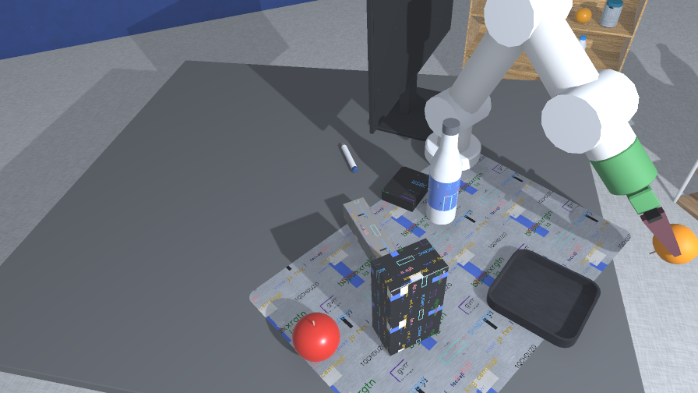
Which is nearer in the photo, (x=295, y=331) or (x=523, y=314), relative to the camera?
(x=295, y=331)

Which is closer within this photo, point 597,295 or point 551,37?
point 551,37

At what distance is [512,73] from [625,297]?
1.521 meters

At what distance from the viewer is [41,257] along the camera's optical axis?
966 millimetres

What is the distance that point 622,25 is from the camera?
2.193m

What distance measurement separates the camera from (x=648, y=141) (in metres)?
2.262

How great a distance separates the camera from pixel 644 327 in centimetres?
157.5

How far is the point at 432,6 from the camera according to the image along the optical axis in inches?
45.17

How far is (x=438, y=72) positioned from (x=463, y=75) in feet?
6.426

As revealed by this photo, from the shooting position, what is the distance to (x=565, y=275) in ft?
2.834

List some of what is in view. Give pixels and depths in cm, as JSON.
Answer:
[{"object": "bottle", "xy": [445, 175], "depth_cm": 88.4}, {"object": "monitor", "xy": [400, 61], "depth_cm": 104.9}, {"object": "marker", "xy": [350, 158], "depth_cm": 112.2}, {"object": "box", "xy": [368, 229], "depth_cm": 91.8}]

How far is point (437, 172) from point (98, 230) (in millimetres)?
718

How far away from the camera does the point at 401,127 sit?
1207 millimetres

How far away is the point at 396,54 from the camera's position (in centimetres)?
100.9

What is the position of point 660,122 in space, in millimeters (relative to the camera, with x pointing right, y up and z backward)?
(1545, 369, -2366)

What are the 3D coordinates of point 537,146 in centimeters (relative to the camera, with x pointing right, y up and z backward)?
(45.0, 11.8, -114.0)

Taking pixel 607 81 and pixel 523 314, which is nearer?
pixel 607 81

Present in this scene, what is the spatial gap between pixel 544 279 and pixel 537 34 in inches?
16.70
